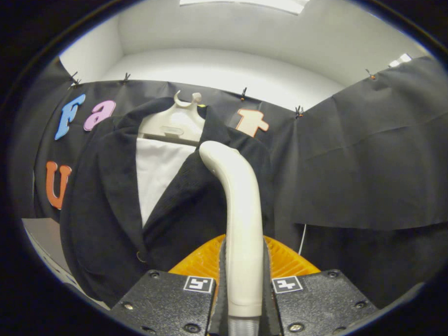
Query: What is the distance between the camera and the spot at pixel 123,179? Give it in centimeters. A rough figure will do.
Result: Approx. 22 centimeters.
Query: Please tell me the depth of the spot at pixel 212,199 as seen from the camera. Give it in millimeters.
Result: Approx. 237 millimeters.
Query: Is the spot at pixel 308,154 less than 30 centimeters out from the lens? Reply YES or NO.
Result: NO.
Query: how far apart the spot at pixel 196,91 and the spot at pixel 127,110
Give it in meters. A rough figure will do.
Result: Approx. 0.42 meters.
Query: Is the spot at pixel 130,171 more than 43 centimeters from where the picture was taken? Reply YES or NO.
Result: NO.
